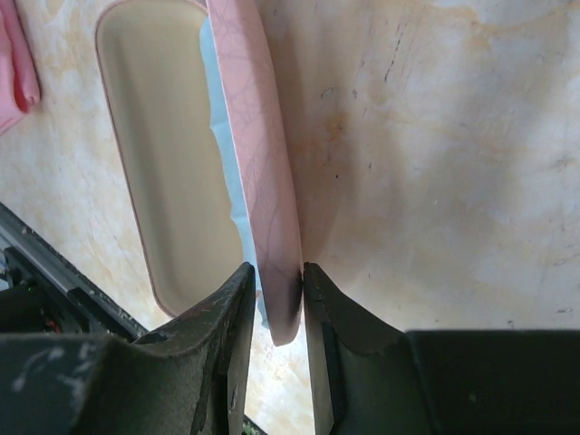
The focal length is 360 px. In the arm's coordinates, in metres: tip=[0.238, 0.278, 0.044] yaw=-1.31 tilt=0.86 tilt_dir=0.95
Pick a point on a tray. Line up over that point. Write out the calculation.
Tray: pixel (172, 154)
Going straight down, the gripper lands at: (322, 248)
Error right in the picture ≈ -0.075 m
Error up in the picture ≈ 0.043 m
Picture right, in the arm's axes = (cos(yaw), sin(yaw)) = (cos(-1.31), sin(-1.31)) = (0.258, -0.966)
Picture up, in the arm's axes = (-sin(yaw), cos(yaw)) = (0.966, 0.258)
Move = error right × picture right + error up × picture up = -0.075 × (0.258, -0.966) + 0.043 × (0.966, 0.258) = (0.022, 0.084) m
New position = tip + move = (0.238, 0.278) + (0.022, 0.084) = (0.260, 0.362) m
Distance to move = √(0.022² + 0.084²) = 0.087 m
Already lined up (within 0.02 m)? 0.087 ≥ 0.02, so no
